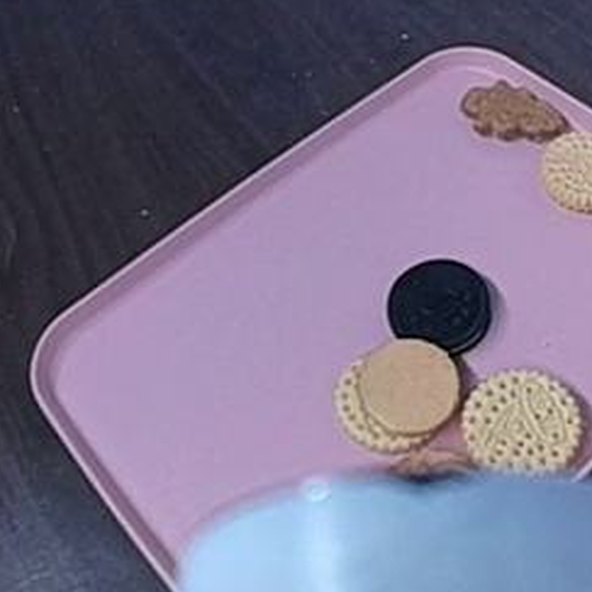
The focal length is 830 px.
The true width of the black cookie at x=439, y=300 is 4.6 centimeters.
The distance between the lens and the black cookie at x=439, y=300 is 36.3 centimeters.
